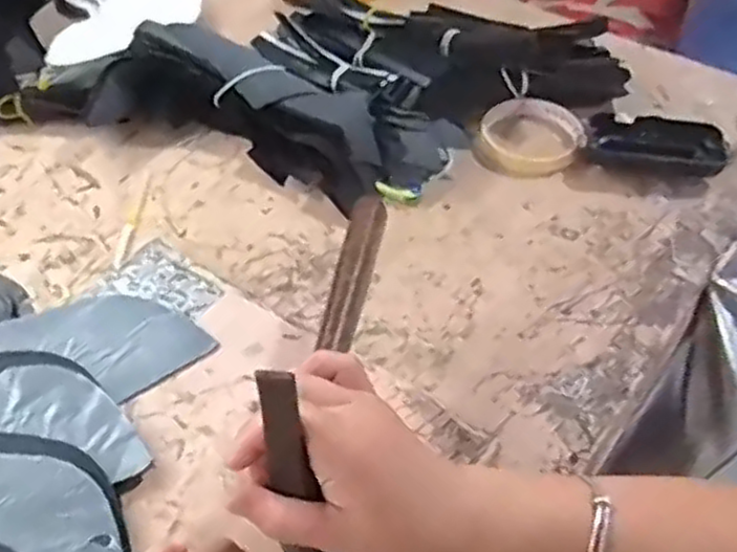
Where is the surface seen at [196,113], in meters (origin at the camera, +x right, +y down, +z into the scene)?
(-0.153, -0.144, 0.706)

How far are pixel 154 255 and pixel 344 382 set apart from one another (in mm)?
245

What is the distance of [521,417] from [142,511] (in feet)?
0.79

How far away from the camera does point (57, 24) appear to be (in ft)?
2.67

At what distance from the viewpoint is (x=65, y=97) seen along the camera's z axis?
2.296 feet

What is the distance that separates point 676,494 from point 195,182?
1.458 ft

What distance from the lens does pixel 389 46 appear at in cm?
71.5

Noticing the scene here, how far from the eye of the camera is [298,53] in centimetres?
75.3

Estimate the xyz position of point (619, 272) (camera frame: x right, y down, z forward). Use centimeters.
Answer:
(18.4, -0.2, 58.7)

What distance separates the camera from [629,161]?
2.157 ft

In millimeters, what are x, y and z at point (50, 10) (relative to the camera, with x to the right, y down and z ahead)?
(-328, -273, 823)

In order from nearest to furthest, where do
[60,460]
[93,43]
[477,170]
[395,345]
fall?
[60,460] < [395,345] < [477,170] < [93,43]

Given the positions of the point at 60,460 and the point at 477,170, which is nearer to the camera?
the point at 60,460

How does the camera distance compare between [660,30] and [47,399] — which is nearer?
[47,399]

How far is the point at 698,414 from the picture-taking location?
64.3 centimetres

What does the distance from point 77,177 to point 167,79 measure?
0.11 meters

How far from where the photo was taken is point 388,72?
690 millimetres

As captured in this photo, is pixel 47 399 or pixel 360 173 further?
pixel 360 173

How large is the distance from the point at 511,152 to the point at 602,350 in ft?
0.69

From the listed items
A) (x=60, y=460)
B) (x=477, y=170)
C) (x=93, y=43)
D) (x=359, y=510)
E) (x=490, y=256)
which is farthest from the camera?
(x=93, y=43)

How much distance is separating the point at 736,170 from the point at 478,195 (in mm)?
209

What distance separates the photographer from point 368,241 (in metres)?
0.48

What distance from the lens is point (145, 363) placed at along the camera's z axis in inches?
19.96
